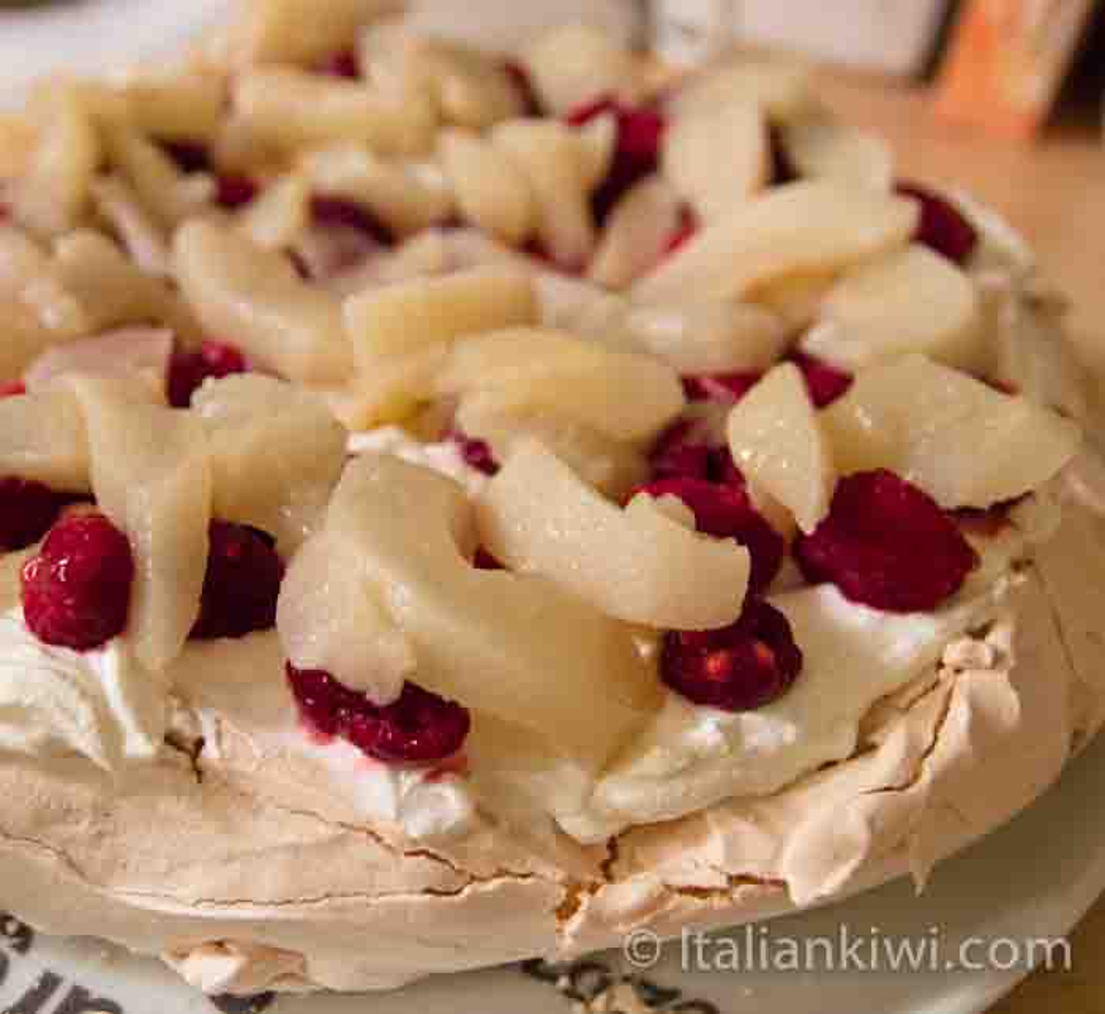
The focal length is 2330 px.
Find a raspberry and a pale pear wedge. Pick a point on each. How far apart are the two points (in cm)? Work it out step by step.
Raspberry: pixel (382, 725), depth: about 29.0 cm
Pale pear wedge: pixel (491, 616), depth: about 29.0 cm
Gap across the image: about 1.9 cm
Depth gap = 29.0 - 29.0 = 0.0 cm
Total distance = sqrt(gap across the image^2 + depth gap^2) = sqrt(1.9^2 + 0.0^2) = 1.9 cm
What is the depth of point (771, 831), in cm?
29.6
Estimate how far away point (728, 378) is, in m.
0.35
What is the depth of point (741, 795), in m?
0.30
